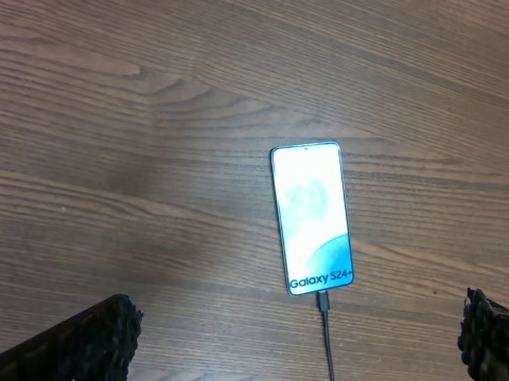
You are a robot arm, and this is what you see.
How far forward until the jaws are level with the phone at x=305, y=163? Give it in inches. Roughly 10.5 in.
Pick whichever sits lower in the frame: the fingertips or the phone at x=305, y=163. The fingertips.
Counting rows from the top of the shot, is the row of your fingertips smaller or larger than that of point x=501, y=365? Smaller.
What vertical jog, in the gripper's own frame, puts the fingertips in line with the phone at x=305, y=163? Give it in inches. Down 2.4 in.
